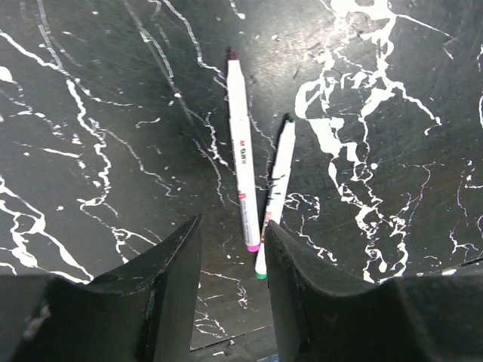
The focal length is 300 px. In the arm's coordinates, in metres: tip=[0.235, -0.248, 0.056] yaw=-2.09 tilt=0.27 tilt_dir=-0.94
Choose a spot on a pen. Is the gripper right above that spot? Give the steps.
Pen: at (235, 81)
Going straight down, the gripper lands at: (226, 176)
Offset right in the image ~ 0.005 m
Offset up in the image ~ 0.059 m
Image right, in the arm's axes = (cos(yaw), sin(yaw)) = (cos(-2.09), sin(-2.09)) = (-0.496, -0.868)
Image up, in the arm's axes = (-sin(yaw), cos(yaw)) = (0.868, -0.496)
Move = offset right * image right + offset up * image up = 0.005 * (-0.496, -0.868) + 0.059 * (0.868, -0.496) = (0.049, -0.034) m
Target = tip + move = (0.235, -0.248) + (0.049, -0.034) = (0.284, -0.282) m
Distance to move = sqrt(0.049**2 + (-0.034)**2) = 0.060 m
Lined up (within 0.02 m)? 0.060 >= 0.02, so no
